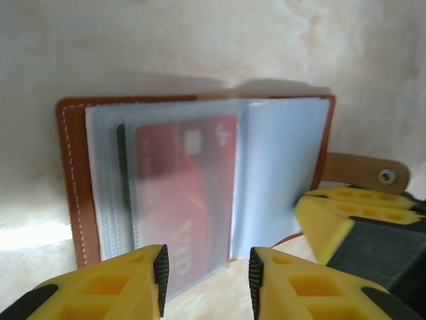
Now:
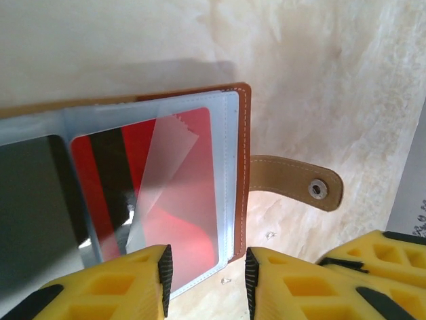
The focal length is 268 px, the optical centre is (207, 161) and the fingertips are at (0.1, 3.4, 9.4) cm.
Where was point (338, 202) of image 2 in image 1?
[405, 186]
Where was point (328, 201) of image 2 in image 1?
[396, 186]
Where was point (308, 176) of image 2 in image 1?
[376, 167]
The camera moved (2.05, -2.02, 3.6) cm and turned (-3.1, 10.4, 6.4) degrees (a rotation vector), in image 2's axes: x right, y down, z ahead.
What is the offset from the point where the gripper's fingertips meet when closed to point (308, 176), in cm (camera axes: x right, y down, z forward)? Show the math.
In image 1: (376, 167)
Lens distortion: small
Corrected for the turn = (376, 167) rotated by (3.1, -10.4, -6.4) degrees = (314, 138)
Disparity in y = 138 - 176 = -38 px
Pixels from centre = 138 - 161 = -23 px
Depth = (focal length * move down - pixels from centre * move ahead) / disparity = (268 * (-2.02) - (-23) * 3.6) / (-38) = (-541.36 - (-82.8)) / (-38) = -458.56 / (-38) = 12.1 cm
Right of the camera = (x - centre x) * depth / focal length = (308 - 207) * 12.1 / 268 = 4.6 cm
Down from the camera = (y - centre y) * depth / focal length = (176 - 161) * 12.1 / 268 = 0.7 cm
Offset = (right, down, depth) - fingertips = (4.6, 0.7, 12.1) - (0.1, 3.4, 9.4) = (4.5, -2.7, 2.7) cm
Between the fingers? no
